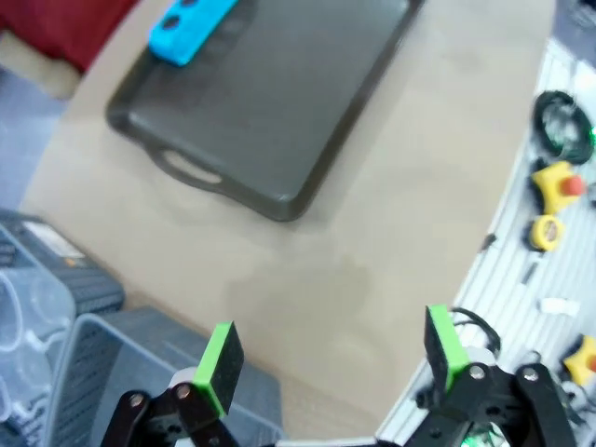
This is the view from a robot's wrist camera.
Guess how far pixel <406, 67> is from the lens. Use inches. Approximately 15.4 in.
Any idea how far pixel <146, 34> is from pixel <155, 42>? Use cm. Estimated: 8.8 cm.
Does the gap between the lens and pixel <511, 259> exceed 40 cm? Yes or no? Yes.
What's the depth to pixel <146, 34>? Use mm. It's about 389 mm away.
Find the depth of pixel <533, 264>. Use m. It's about 0.521 m away.
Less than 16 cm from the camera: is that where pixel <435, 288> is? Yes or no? No.
